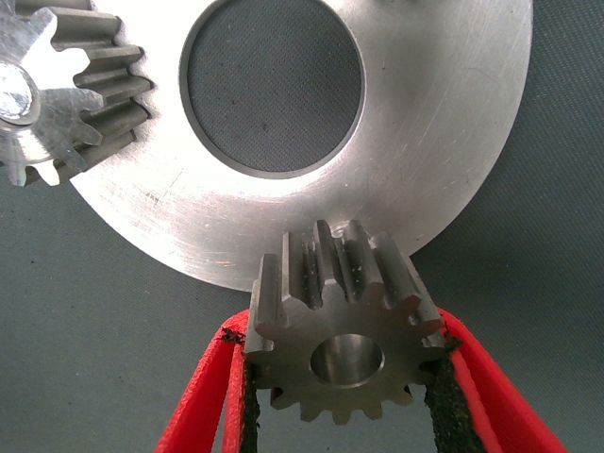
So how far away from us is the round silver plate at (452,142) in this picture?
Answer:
Approx. 10.7 cm
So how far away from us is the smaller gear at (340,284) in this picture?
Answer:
Approx. 7.0 cm
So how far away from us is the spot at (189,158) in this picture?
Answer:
Approx. 10.8 cm
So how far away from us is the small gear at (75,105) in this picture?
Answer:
Approx. 7.6 cm
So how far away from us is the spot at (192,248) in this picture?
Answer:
Approx. 12.1 cm
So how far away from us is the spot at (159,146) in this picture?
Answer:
Approx. 10.6 cm
